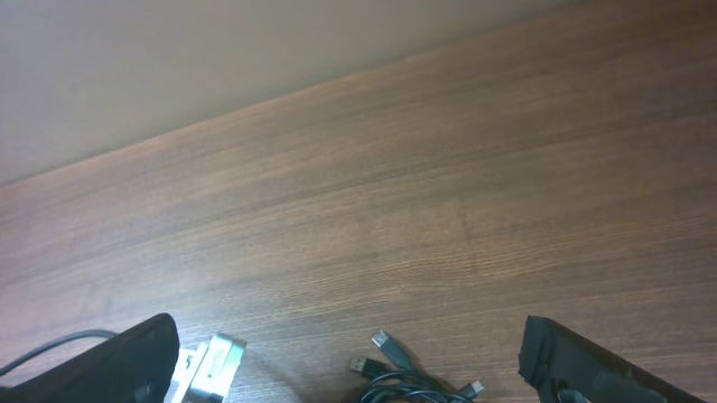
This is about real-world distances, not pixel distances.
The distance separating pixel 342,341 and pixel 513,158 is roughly 26.9 cm.
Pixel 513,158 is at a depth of 40.5 cm.
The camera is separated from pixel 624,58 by 44.4 cm.
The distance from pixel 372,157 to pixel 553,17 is 34.9 cm.
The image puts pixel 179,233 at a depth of 48.7 cm.
